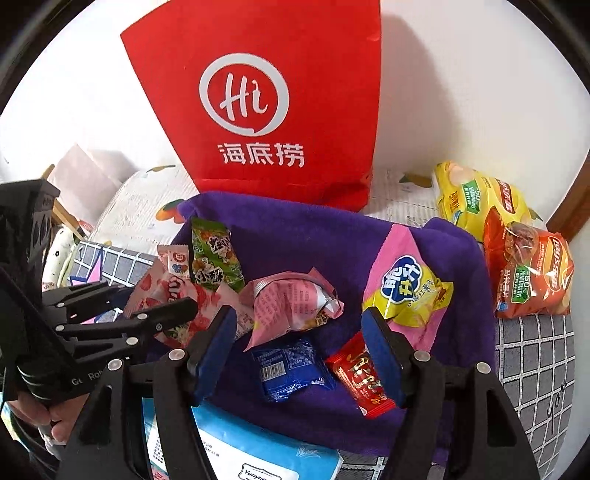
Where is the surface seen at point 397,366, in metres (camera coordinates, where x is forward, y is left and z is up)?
(0.069, -0.035, -0.041)

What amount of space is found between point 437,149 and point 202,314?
359mm

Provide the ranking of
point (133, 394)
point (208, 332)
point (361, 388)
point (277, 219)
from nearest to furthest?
point (133, 394)
point (208, 332)
point (361, 388)
point (277, 219)

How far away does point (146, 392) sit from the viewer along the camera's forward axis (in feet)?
0.190

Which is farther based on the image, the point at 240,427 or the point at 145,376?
the point at 240,427

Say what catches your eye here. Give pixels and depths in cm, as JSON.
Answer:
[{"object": "blue packet", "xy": [291, 369], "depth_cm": 16.4}, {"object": "red packet", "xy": [359, 376], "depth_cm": 15.1}, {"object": "red paper bag", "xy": [265, 110], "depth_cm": 16.3}]

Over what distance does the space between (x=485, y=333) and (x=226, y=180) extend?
0.321 meters

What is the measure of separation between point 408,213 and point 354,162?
0.121 metres

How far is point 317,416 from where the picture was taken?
0.156 m

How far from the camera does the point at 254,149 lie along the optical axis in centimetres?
20.7

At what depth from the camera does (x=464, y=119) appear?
8.30 inches

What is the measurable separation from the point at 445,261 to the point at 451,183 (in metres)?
0.110

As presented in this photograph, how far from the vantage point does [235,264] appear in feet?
0.725

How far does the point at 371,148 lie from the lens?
0.180 m

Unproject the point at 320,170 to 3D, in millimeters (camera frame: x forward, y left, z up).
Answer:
(211, -20, 79)

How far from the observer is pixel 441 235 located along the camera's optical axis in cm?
20.2

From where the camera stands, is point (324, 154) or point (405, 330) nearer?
point (405, 330)

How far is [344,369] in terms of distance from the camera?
16.0 centimetres
